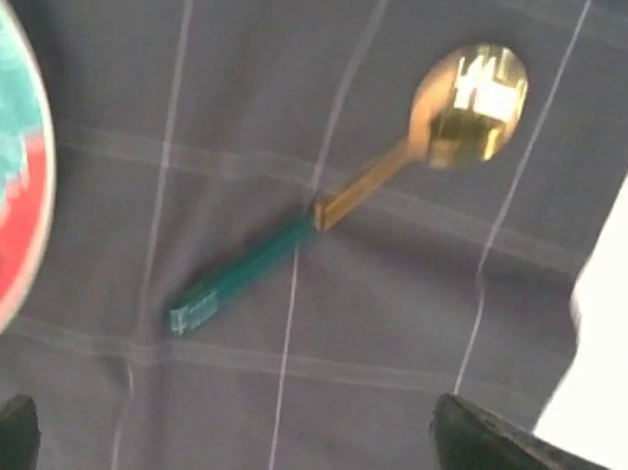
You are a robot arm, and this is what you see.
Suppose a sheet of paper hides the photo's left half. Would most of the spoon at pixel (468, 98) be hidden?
no

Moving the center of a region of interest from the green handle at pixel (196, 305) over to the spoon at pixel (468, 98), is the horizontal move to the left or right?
right

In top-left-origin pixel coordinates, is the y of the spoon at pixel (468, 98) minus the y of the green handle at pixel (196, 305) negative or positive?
negative

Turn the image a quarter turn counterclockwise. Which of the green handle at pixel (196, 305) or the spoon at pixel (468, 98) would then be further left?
the spoon

